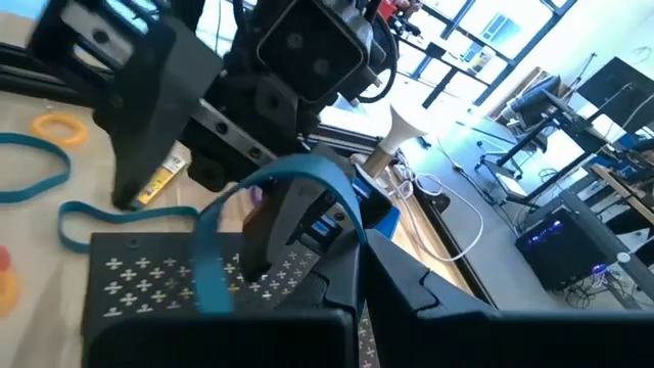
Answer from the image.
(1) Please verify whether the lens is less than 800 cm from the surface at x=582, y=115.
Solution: Yes.
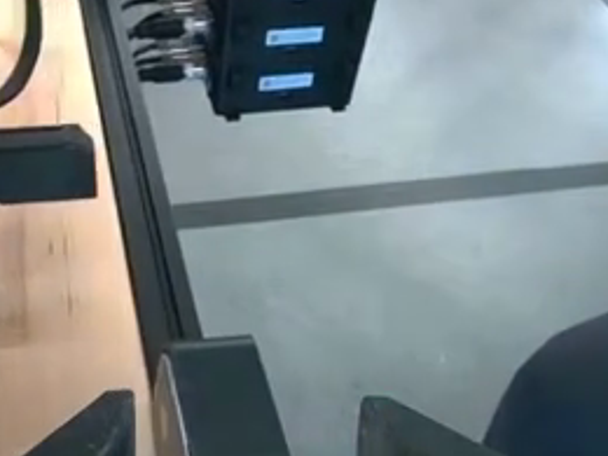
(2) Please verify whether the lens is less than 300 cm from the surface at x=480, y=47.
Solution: Yes.
